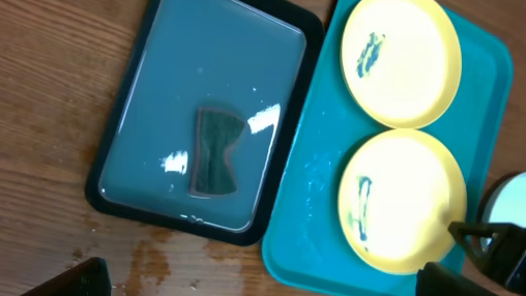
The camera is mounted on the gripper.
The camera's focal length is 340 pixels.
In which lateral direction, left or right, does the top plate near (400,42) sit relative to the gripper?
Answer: right
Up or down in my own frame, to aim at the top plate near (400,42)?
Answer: up
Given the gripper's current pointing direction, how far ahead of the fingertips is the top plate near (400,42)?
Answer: 39.9 cm
